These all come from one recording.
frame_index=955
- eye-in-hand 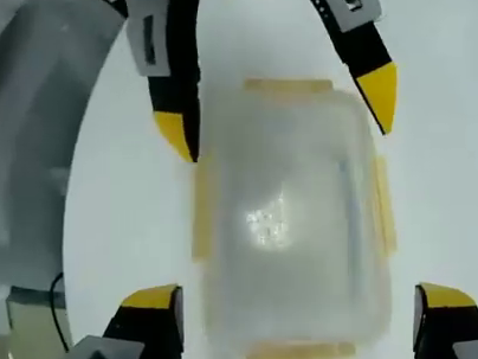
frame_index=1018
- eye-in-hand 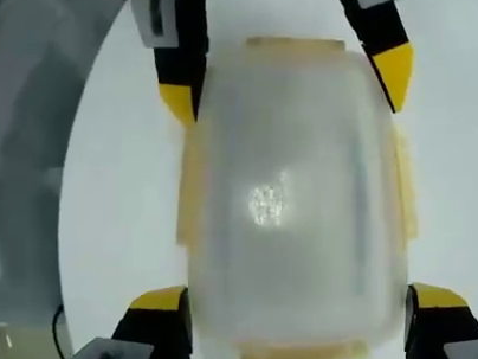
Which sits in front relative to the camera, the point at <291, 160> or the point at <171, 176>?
the point at <291, 160>

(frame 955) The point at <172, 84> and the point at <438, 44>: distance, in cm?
about 39.0 centimetres

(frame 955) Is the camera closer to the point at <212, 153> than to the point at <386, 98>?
no

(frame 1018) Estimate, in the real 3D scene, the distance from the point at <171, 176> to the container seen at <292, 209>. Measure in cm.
about 10.6 centimetres

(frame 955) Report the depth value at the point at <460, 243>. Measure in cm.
about 17.0 centimetres

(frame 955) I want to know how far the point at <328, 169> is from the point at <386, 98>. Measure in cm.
about 12.0 centimetres

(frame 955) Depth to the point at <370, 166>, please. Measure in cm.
about 21.1 centimetres

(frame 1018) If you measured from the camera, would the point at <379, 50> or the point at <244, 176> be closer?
the point at <379, 50>

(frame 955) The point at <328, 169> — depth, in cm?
about 21.6 centimetres

